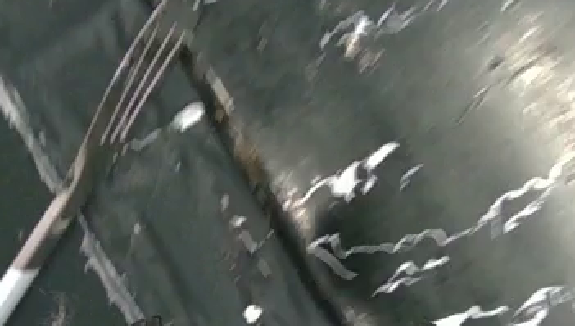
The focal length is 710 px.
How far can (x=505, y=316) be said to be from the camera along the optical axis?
0.248 m

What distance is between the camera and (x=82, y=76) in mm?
275

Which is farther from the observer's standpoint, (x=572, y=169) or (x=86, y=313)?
(x=86, y=313)

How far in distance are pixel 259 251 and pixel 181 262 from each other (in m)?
0.031

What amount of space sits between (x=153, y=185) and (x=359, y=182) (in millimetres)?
78

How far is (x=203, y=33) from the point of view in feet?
0.872

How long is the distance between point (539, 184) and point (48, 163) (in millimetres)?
182

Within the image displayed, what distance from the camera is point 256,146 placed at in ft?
0.865

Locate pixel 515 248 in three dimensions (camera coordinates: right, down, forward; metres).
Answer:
(0.081, 0.030, 0.247)

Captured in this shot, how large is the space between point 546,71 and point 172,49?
5.23 inches

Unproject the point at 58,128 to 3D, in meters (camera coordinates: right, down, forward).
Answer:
(-0.087, -0.012, 0.277)

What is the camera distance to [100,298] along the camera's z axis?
275mm

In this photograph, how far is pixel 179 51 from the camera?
268 mm

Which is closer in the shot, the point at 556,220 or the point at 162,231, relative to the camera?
the point at 556,220

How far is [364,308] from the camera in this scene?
25.8 cm

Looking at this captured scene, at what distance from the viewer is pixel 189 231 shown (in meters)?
0.269

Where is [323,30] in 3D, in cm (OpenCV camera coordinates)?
(1.3, -4.6, 25.8)

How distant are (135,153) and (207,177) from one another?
2.9 centimetres

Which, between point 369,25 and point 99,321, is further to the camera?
point 99,321

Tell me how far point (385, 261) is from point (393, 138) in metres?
0.044

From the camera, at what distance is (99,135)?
275 millimetres
